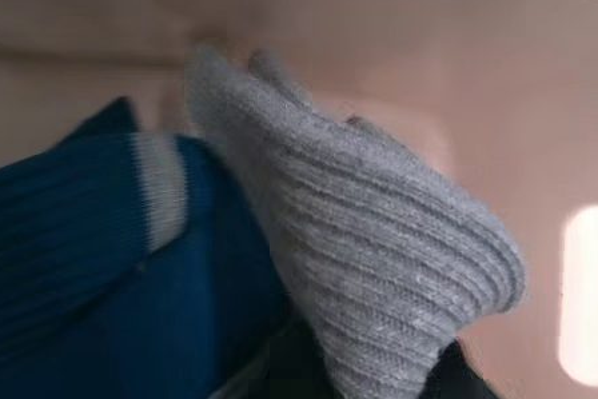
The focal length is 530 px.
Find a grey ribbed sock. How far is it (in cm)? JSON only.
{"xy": [390, 258], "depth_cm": 6.4}
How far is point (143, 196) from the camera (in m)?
0.107
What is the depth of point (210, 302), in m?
0.105
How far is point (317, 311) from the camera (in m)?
0.066
